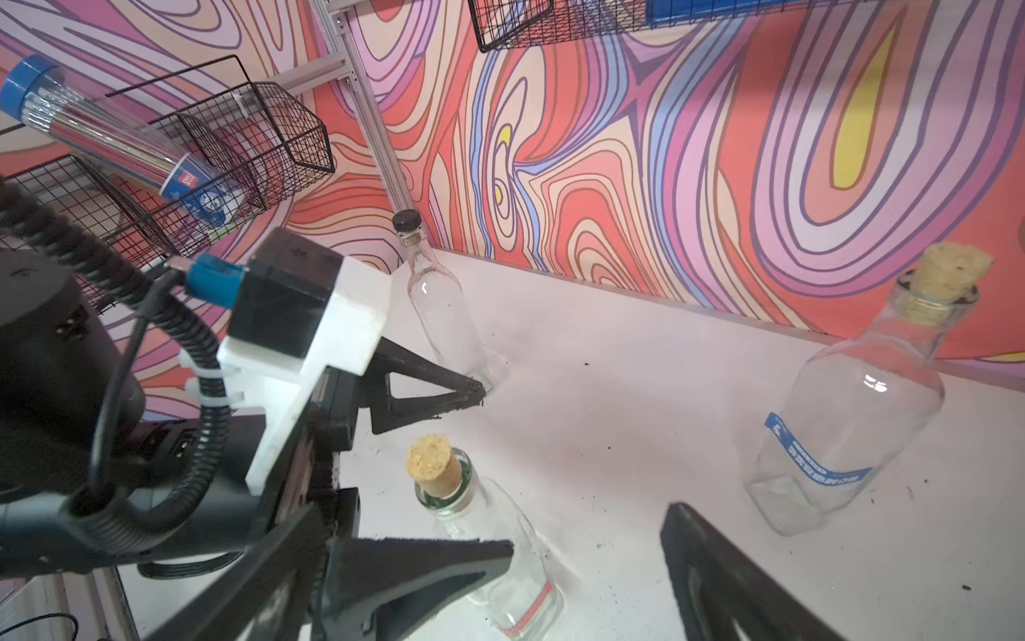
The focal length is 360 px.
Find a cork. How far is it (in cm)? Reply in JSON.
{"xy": [432, 466], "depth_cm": 17.0}
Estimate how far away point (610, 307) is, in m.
0.609
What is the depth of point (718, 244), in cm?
51.9
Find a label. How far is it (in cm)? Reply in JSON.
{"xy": [817, 473], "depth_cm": 26.9}
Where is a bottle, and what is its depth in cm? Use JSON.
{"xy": [866, 395], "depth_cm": 23.1}
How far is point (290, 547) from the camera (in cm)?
8.2
